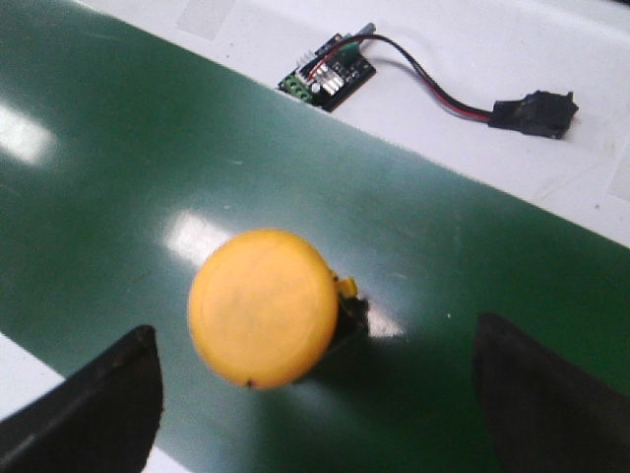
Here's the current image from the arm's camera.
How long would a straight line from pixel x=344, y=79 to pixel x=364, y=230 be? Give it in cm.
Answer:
12.7cm
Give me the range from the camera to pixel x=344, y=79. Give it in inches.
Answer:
11.2in
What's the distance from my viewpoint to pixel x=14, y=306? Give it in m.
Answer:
0.209m
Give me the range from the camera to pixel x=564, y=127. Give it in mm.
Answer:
254mm
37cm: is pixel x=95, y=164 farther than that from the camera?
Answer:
no
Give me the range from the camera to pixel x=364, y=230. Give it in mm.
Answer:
192mm
